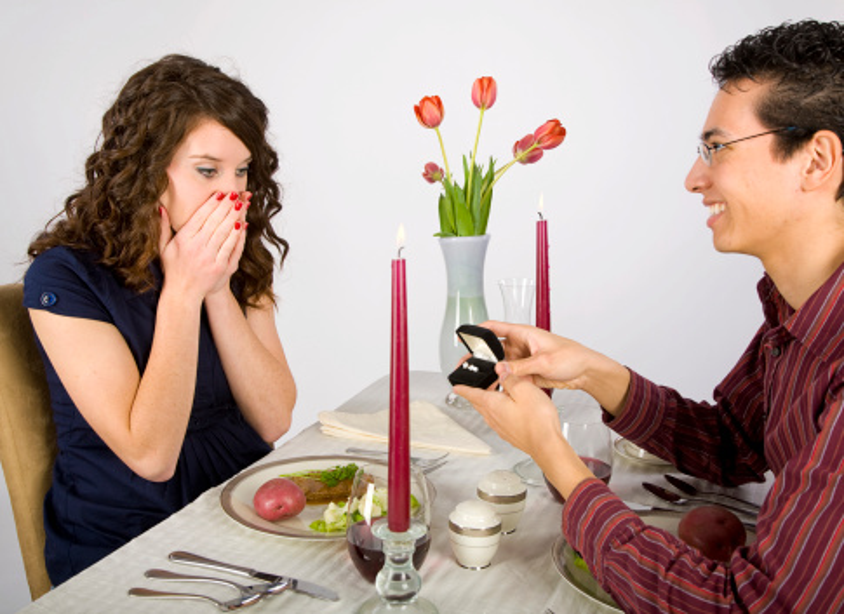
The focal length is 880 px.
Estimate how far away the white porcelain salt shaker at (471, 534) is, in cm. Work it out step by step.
Edge pixels: (474, 499), (474, 570)
True span across the line of sight ≈ 8.7 cm
Span in the image = 570 − 499 = 71 px
Depth = focal length × true span / span in the image = 880 × 8.7 / 71 = 107.8 cm
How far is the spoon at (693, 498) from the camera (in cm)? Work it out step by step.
Edge pixels: (648, 491), (760, 509)
True span across the line of sight ≈ 17.0 cm
Span in the image = √((760 − 648)² + (509 − 491)²) = 113 px
Depth = focal length × true span / span in the image = 880 × 17.0 / 113 = 132.4 cm
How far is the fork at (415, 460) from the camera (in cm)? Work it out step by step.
Edge pixels: (346, 453), (448, 461)
True span across the line of sight ≈ 17.3 cm
Span in the image = √((448 − 346)² + (461 − 453)²) = 102 px
Depth = focal length × true span / span in the image = 880 × 17.3 / 102 = 149.3 cm
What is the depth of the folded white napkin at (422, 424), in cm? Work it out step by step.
Edge pixels: (320, 425), (488, 445)
True span across the line of sight ≈ 31.4 cm
Span in the image = √((488 − 320)² + (445 − 425)²) = 169 px
Depth = focal length × true span / span in the image = 880 × 31.4 / 169 = 163.5 cm
